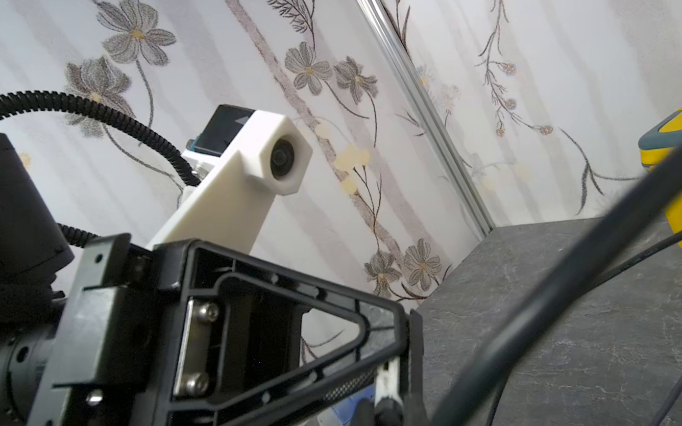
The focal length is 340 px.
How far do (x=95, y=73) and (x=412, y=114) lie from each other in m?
0.600

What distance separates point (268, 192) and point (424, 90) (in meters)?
0.714

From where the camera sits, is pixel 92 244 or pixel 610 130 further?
pixel 610 130

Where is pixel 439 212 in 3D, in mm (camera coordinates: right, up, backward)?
(248, 2, -826)

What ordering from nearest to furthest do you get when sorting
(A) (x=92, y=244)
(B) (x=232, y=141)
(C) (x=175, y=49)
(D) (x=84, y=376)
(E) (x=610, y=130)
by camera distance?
(D) (x=84, y=376) → (A) (x=92, y=244) → (B) (x=232, y=141) → (E) (x=610, y=130) → (C) (x=175, y=49)

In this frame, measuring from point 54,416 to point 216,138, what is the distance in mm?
117

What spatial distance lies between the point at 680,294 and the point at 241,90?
72.6 centimetres

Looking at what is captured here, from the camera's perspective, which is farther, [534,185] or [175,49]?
[534,185]

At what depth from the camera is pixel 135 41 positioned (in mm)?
640

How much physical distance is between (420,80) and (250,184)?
28.49 inches

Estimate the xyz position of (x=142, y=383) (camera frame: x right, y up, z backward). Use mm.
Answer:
(-62, -51, -117)

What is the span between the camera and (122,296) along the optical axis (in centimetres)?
11.8

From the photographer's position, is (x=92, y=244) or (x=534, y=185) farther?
(x=534, y=185)

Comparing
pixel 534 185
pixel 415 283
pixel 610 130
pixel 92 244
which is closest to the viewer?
pixel 92 244

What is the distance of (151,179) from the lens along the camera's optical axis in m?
0.633

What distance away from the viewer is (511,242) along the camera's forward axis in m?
0.658

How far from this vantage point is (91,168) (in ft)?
1.999

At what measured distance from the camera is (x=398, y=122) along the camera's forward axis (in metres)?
0.808

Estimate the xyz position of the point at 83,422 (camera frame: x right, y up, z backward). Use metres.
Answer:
(-0.073, -0.056, -0.107)

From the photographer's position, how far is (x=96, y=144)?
613 mm

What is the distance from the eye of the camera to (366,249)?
0.754 metres

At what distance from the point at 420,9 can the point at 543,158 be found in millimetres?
385

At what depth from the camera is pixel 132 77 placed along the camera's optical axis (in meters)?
0.634
